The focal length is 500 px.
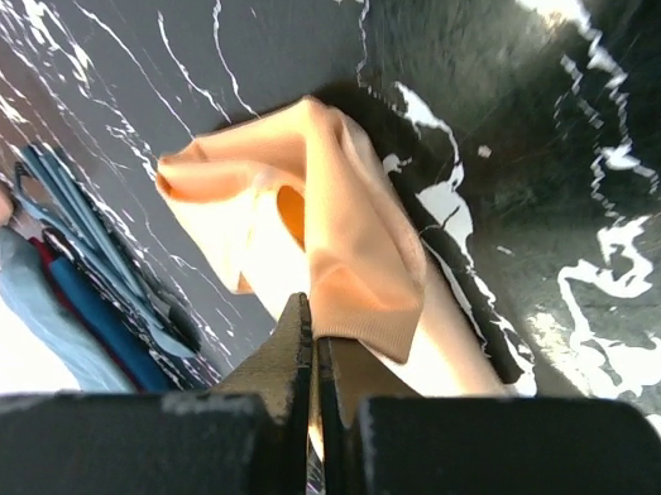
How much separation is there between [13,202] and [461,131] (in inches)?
19.44

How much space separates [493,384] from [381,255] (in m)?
0.064

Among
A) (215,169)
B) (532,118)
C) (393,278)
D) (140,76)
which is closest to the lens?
(532,118)

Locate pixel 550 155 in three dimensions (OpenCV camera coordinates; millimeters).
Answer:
(47, -20, 107)

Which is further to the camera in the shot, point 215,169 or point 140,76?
point 140,76

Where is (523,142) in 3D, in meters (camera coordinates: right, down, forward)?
(0.042, -0.023, 0.109)

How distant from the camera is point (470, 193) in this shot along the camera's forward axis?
0.127 meters

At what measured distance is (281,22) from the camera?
0.426 ft

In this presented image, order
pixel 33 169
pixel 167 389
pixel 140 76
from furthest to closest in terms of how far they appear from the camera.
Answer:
pixel 167 389 → pixel 33 169 → pixel 140 76

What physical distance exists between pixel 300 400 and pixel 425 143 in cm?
7.6

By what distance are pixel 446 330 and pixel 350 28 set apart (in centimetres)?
8.9

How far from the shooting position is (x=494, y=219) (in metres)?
0.127

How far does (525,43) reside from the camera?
9.6 cm

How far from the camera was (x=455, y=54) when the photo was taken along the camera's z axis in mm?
106

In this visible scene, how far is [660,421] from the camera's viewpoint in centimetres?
13.5

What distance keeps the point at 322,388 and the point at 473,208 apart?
67 mm

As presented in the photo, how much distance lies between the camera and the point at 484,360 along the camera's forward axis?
15.8cm

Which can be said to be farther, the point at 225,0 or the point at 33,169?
the point at 33,169

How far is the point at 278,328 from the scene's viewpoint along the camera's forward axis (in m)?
0.115

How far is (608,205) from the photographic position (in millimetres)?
106

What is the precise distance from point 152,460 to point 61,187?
342mm

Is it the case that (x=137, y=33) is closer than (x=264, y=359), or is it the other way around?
(x=264, y=359)

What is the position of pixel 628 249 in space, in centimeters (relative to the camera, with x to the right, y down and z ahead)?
(6.6, 0.0, 10.9)
